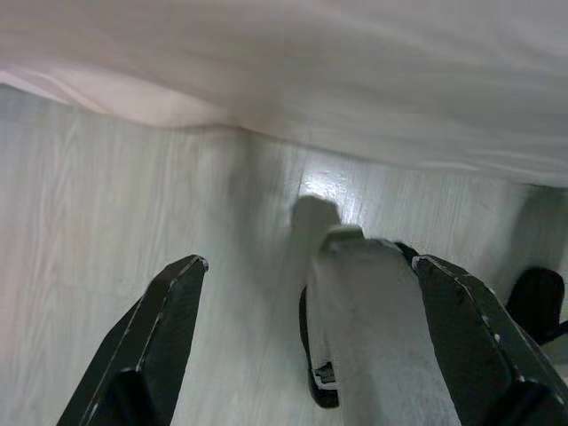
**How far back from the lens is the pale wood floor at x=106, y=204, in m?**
0.57 meters

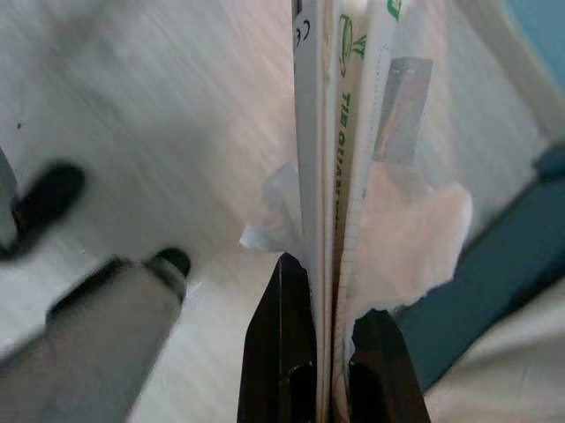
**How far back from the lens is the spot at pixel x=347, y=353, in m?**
0.07 meters

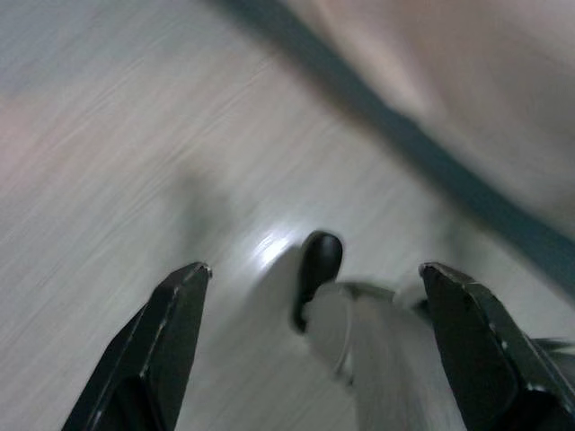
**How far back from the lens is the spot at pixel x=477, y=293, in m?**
0.09 meters

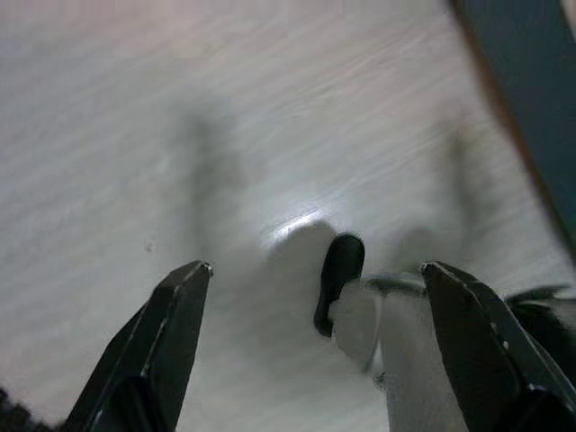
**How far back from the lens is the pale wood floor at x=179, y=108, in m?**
0.65 meters

